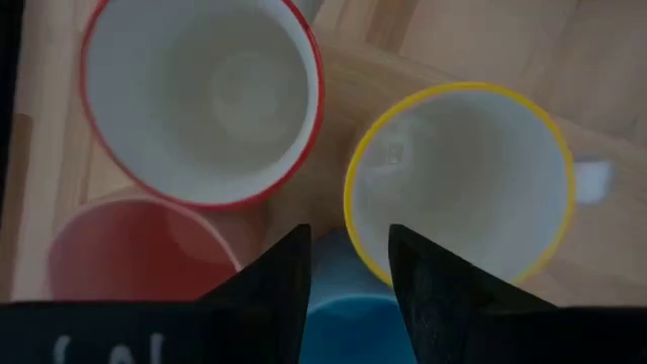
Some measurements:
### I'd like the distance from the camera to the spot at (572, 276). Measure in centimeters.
About 23.7 centimeters.

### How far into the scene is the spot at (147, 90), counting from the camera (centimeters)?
Close to 12.0 centimeters.

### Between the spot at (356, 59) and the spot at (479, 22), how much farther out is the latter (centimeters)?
The gap is 3.5 centimeters.

